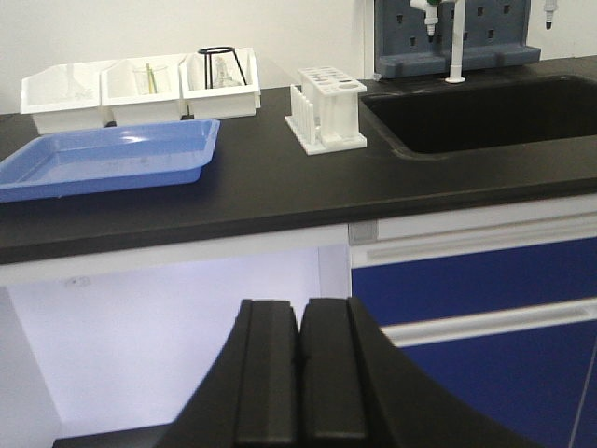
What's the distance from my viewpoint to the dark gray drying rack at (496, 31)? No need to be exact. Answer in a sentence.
The z-distance from the camera to the dark gray drying rack at (496, 31) is 121 cm.

